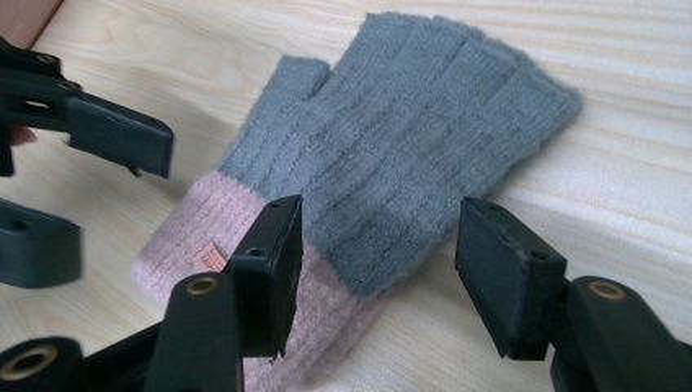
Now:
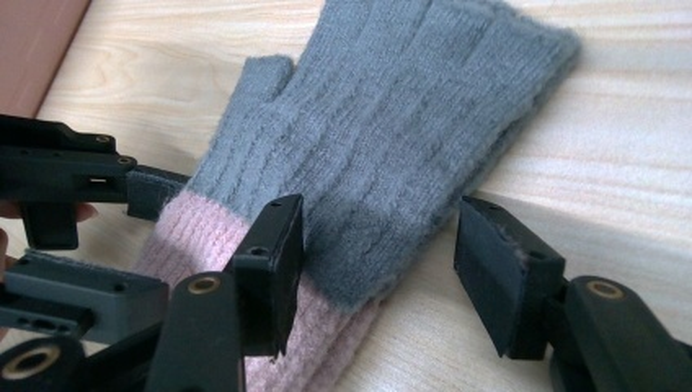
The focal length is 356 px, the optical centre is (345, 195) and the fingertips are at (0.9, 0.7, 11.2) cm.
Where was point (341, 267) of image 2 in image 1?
[363, 260]
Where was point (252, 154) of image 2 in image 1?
[285, 146]
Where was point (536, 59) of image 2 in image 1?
[548, 110]
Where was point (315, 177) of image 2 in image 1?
[343, 176]
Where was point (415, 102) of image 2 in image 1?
[441, 127]
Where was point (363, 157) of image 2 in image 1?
[389, 168]
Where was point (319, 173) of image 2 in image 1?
[346, 174]
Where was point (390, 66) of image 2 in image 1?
[422, 91]
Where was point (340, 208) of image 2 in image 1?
[363, 208]
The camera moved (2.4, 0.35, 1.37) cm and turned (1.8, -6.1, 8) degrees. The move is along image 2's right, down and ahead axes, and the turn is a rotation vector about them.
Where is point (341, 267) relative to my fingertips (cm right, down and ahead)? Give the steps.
In image 1: (363, 260)
Lens distortion: small
With the camera's turn undone = (363, 260) rotated by (-1.8, 6.1, -8) degrees = (411, 267)
Disparity in x = 411 - 341 = 70 px
Pixels from centre = 411 - 345 = 66 px
Depth = (focal length · move right - pixels from centre · move ahead) / disparity = (356 · 2.4 - 66 · 1.37) / 70 = (854.4 - 90.42) / 70 = 763.98 / 70 = 10.9 cm
Right of the camera = (x - centre x) · depth / focal length = (341 - 345) · 10.9 / 356 = -0.1 cm
Down from the camera = (y - centre y) · depth / focal length = (267 - 195) · 10.9 / 356 = 2.2 cm
From the fingertips = (right, down, depth) - fingertips = (-0.1, 2.2, 10.9) - (0.9, 0.7, 11.2) = (-1.0, 1.5, -0.3) cm
Between the fingers? maybe
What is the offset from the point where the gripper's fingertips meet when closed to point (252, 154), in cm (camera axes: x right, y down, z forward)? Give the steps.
In image 1: (285, 146)
Lens distortion: small
With the camera's turn undone = (285, 146) rotated by (-1.8, 6.1, -8) degrees = (318, 164)
Disparity in x = 318 - 252 = 66 px
Pixels from centre = 318 - 345 = -27 px
Depth = (focal length · move right - pixels from centre · move ahead) / disparity = (356 · 2.4 - (-27) · 1.37) / 66 = (854.4 - (-36.99)) / 66 = 891.39 / 66 = 13.5 cm
Right of the camera = (x - centre x) · depth / focal length = (252 - 345) · 13.5 / 356 = -3.5 cm
Down from the camera = (y - centre y) · depth / focal length = (154 - 195) · 13.5 / 356 = -1.6 cm
From the fingertips = (right, down, depth) - fingertips = (-3.5, -1.6, 13.5) - (0.9, 0.7, 11.2) = (-4.4, -2.3, 2.3) cm
Between the fingers? no
